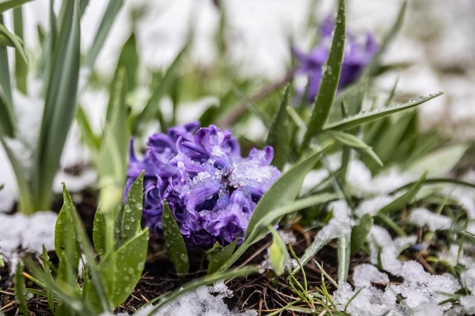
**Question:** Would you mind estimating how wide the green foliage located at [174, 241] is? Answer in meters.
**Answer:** 0.010 m

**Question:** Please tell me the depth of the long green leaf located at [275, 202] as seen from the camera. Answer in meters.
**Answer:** 0.314 m

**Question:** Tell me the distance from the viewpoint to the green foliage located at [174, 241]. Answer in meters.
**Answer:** 0.339 m

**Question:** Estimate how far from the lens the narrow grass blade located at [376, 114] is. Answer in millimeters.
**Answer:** 335 mm

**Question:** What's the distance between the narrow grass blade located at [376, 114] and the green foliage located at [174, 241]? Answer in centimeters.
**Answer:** 12.7 cm

